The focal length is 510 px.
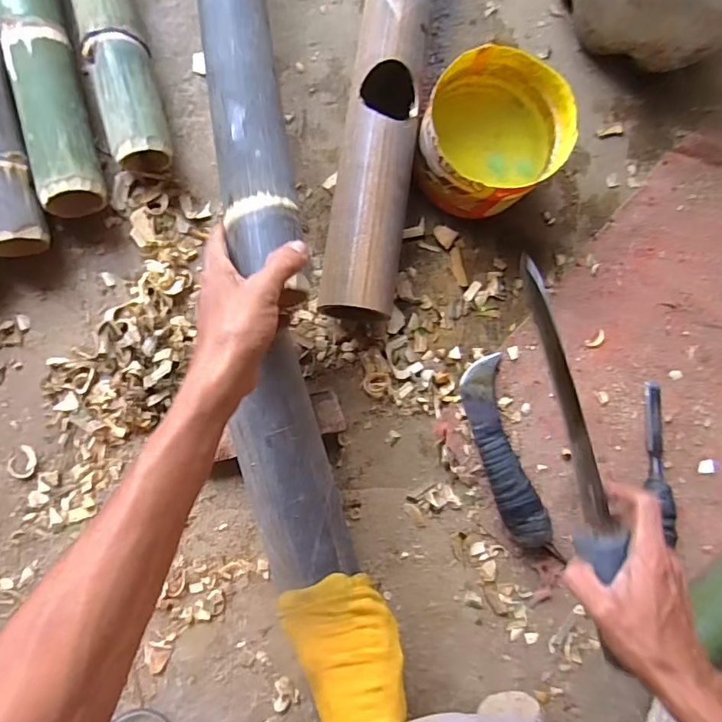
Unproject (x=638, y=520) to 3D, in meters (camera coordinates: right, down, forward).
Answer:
(0.196, 0.113, 0.369)

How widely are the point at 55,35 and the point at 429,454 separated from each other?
0.573 m

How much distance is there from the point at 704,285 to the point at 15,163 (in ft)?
2.546

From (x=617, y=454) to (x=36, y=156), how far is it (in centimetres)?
68.7

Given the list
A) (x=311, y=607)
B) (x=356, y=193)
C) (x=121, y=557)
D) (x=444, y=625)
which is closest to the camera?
(x=121, y=557)

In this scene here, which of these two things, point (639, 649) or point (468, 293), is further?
point (468, 293)

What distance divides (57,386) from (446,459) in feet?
1.374

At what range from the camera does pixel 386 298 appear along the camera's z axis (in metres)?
0.501

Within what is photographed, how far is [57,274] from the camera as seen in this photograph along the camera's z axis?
521 mm

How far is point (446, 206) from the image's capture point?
58.3cm

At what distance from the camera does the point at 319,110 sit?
57.6 centimetres

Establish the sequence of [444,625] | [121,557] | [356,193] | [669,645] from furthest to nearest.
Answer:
[444,625], [356,193], [669,645], [121,557]

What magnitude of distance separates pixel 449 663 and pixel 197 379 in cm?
45.5

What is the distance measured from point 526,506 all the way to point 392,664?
211 millimetres

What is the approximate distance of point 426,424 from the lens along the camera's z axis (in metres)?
0.578

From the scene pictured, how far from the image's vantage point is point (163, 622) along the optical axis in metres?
0.522

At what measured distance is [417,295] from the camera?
0.587m

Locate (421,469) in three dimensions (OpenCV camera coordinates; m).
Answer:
(0.068, 0.122, 0.576)

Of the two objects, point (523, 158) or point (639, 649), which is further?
point (523, 158)

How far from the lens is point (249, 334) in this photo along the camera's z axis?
1.030 ft

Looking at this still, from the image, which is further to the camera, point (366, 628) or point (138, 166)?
point (138, 166)

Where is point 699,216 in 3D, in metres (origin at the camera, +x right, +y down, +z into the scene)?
(0.421, -0.181, 0.643)

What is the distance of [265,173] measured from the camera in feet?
1.283
